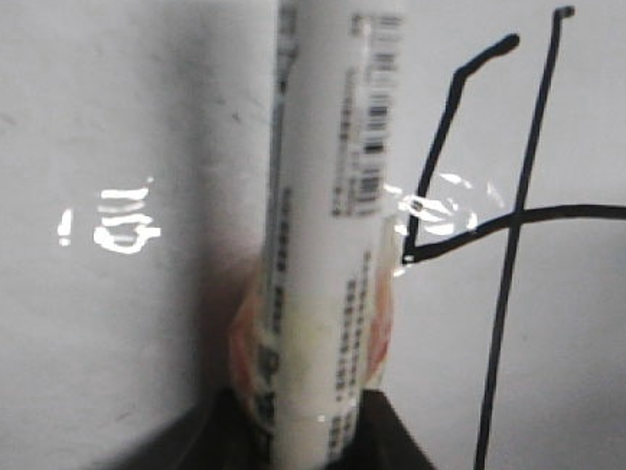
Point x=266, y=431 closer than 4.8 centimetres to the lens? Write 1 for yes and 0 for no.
0

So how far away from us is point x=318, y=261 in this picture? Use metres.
0.095 metres

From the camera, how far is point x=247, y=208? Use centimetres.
12.4 centimetres

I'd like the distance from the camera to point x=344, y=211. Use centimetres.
9.3 centimetres

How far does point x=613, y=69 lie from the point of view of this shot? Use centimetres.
16.0 centimetres

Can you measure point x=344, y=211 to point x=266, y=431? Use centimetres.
3.6 centimetres

